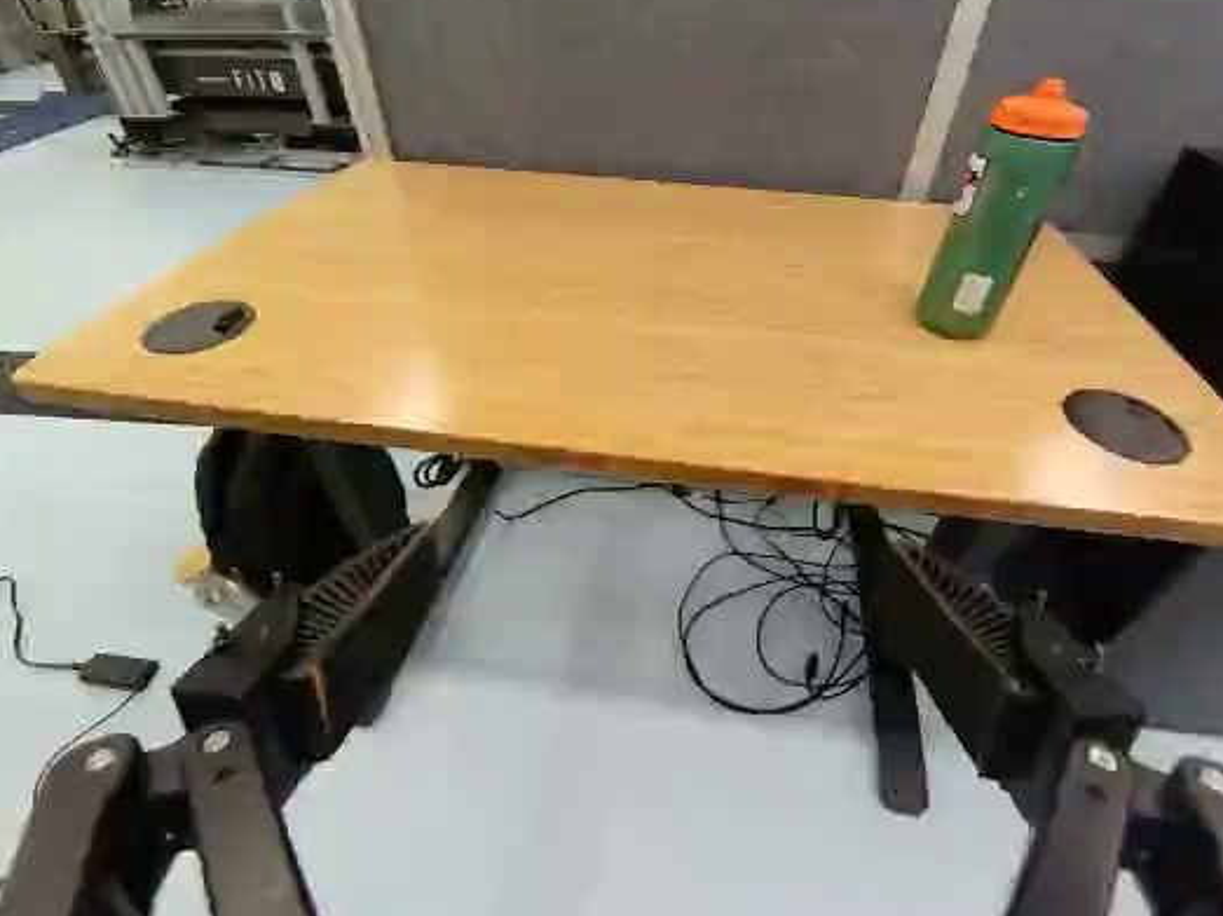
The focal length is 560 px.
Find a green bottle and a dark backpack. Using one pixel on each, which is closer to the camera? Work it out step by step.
Green bottle: pixel (996, 221), depth ≈ 46.0 cm
Dark backpack: pixel (296, 507), depth ≈ 81.3 cm
Compare the depths: 46.0 < 81.3
Closer: green bottle
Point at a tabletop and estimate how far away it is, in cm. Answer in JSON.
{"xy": [586, 294], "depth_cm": 58.2}
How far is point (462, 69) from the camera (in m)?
0.80
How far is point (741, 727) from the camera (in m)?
0.87
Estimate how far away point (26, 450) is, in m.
1.29
